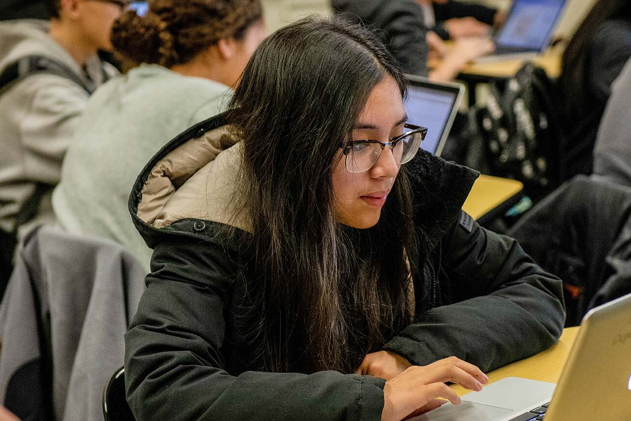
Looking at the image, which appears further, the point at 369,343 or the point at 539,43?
the point at 539,43

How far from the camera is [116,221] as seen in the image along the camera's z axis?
2097 mm

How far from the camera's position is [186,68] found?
2346 millimetres

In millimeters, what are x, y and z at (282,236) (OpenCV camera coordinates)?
(-43, 33, 1349)

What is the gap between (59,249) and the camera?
180 cm

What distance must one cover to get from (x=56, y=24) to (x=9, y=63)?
48cm

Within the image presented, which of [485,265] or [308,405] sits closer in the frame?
[308,405]

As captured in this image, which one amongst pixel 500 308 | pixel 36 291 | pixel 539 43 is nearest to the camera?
pixel 500 308

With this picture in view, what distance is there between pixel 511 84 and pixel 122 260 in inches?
67.1

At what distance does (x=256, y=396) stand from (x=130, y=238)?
96cm

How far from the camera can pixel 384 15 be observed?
3.96 meters

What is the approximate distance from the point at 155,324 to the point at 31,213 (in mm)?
1608

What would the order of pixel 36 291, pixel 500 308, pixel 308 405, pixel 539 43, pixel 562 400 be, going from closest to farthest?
1. pixel 562 400
2. pixel 308 405
3. pixel 500 308
4. pixel 36 291
5. pixel 539 43

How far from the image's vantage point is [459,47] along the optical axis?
4.60m

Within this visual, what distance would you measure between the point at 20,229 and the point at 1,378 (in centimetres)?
89

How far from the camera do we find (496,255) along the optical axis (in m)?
1.59

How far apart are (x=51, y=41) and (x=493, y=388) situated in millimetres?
2104

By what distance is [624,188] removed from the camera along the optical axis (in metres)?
1.98

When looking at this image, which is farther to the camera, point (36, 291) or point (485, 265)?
point (36, 291)

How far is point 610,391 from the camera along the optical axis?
1025 mm

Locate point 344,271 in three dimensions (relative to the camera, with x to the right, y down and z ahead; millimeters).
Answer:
(40, 83, 1430)

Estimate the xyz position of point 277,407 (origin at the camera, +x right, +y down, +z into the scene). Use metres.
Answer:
(-0.04, 0.22, 1.17)

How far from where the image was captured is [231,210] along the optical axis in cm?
137
